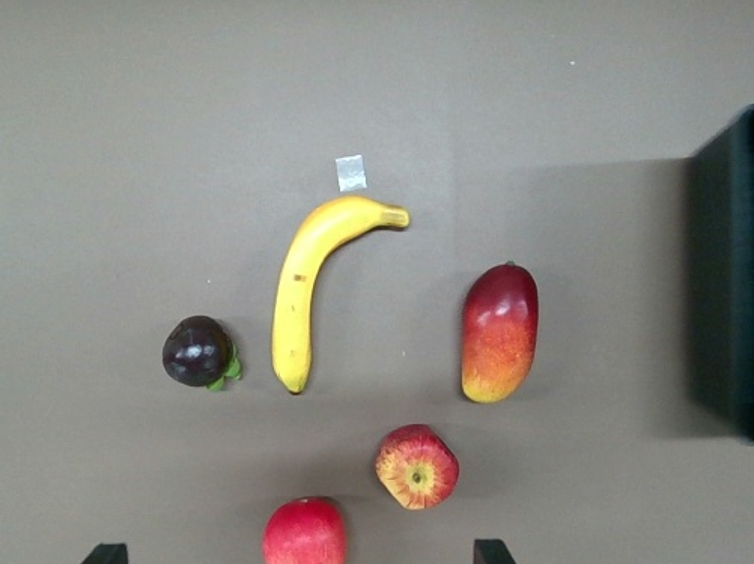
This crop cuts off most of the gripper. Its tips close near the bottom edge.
You're looking through the wrist camera. How would you move to aim straight at the banana at pixel <348, 215>?
Answer:
right: 1.5cm, up: 13.3cm
how far sideways is the pomegranate at pixel <304, 534> from the tool tip
Answer:
left: 2.2cm
Estimate how much forward motion is left before the fingertips draw level with the banana at pixel <348, 215>.
Answer:
roughly 34.2cm
Robot, how far forward along the gripper's pointing direction is the pomegranate at pixel <304, 534> from your fingertips?
Answer:
roughly 32.5cm
